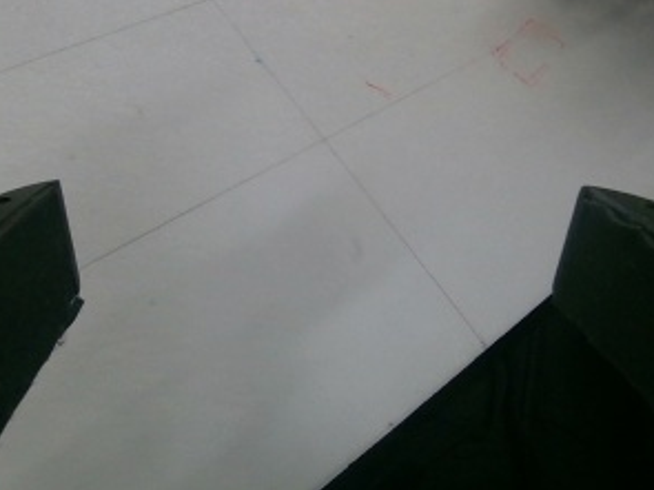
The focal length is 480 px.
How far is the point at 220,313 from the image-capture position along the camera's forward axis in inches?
6.71

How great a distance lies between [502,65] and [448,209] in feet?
0.317

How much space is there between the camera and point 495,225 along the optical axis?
0.217 m

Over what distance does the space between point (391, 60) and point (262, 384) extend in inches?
6.54

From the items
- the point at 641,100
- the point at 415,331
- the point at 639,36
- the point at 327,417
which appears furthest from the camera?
the point at 639,36

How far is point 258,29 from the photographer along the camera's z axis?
22.6cm

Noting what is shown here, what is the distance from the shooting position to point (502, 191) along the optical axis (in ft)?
0.737

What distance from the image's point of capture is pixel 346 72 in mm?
229

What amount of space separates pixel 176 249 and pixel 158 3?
0.407ft

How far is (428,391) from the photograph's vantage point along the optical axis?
180mm

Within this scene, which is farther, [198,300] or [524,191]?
[524,191]

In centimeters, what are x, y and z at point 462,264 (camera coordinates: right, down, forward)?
(5.5, 0.8, 20.4)

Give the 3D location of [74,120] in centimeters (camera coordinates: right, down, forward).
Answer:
(-10.1, -5.0, 18.4)

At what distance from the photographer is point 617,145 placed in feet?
0.836

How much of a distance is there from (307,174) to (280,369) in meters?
0.081

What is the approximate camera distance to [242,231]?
18.5 cm

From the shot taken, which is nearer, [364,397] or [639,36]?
[364,397]

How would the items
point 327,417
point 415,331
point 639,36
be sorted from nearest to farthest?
point 327,417
point 415,331
point 639,36

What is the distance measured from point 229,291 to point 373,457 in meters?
0.076

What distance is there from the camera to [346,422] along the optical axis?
0.168 metres

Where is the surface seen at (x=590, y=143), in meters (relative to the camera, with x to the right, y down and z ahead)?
(0.131, -0.051, 0.251)

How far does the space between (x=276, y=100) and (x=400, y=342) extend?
116 mm

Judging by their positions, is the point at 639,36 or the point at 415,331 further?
the point at 639,36
